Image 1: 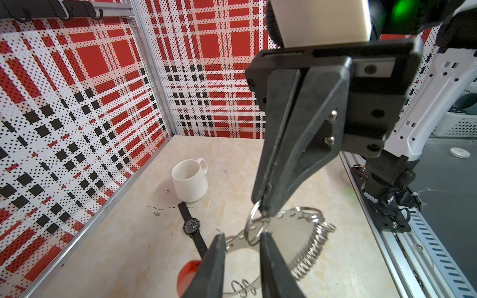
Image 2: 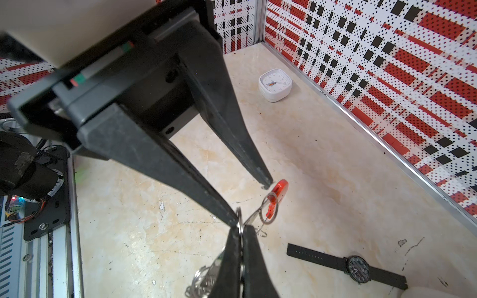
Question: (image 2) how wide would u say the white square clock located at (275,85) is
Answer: 99 mm.

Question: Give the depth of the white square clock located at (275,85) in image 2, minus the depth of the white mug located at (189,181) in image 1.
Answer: 78 mm.

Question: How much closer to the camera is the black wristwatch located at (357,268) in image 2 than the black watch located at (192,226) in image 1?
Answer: 117 mm.

